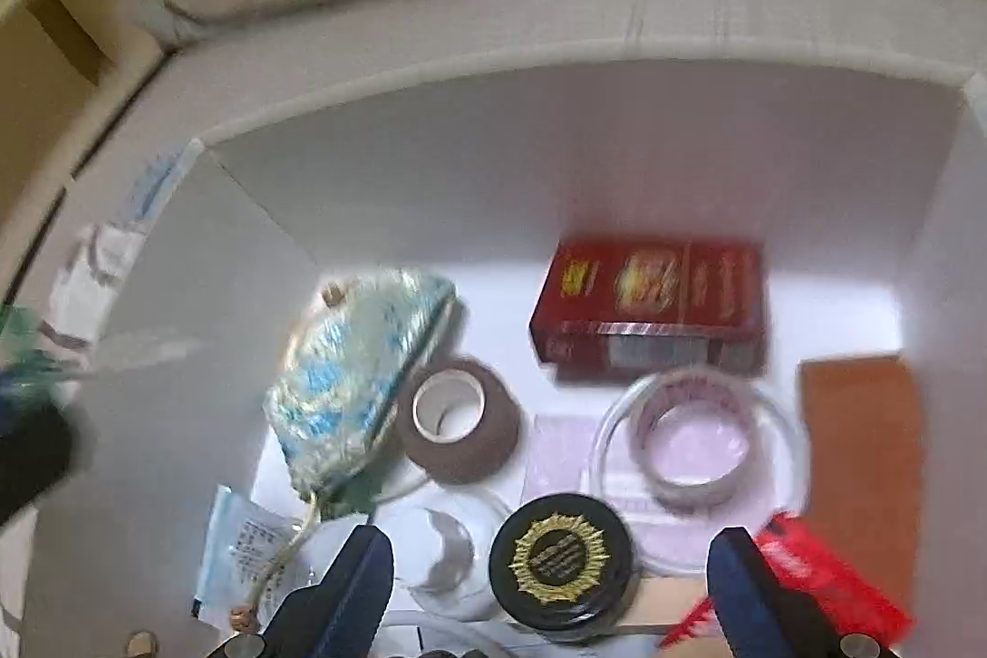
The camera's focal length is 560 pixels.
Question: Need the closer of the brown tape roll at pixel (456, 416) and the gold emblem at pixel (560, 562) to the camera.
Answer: the gold emblem

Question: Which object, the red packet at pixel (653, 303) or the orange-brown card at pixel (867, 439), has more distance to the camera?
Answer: the red packet

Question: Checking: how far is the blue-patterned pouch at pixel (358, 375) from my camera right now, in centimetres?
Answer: 23.1 centimetres

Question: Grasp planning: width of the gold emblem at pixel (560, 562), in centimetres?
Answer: 3.0 centimetres

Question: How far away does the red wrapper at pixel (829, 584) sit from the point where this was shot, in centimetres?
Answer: 14.3 centimetres

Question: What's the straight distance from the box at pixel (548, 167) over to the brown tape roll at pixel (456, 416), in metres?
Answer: 0.105 metres

